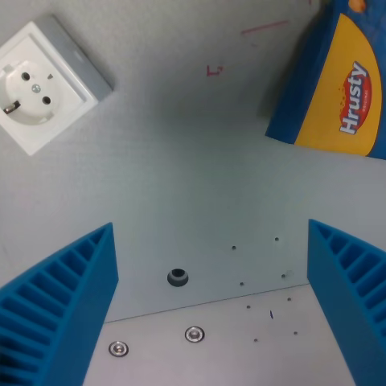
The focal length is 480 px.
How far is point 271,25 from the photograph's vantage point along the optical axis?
0.337 meters

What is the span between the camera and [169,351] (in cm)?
44.1

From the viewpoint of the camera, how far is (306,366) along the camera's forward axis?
1.462ft

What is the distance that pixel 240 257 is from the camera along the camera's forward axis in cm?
40.8

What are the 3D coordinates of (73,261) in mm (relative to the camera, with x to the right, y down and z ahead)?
(-32, 18, 130)

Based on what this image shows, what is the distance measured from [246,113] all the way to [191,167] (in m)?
0.059

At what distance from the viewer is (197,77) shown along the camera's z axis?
0.351 m

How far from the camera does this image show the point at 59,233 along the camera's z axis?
1.317ft

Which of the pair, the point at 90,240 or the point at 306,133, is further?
the point at 306,133

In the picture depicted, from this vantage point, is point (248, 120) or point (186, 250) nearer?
point (248, 120)

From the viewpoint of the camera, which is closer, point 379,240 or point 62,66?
point 62,66

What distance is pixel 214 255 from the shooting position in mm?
407

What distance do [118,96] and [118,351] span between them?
230 millimetres

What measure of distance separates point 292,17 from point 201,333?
0.894 ft

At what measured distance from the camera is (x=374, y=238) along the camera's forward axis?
399mm

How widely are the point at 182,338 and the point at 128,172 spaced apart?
16.3cm

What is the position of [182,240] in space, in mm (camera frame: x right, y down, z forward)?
(-8, 39, 402)

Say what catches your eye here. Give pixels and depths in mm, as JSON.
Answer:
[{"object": "bare grey table", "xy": [188, 161], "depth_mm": 376}, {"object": "white wall socket", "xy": [31, 84], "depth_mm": 321}]
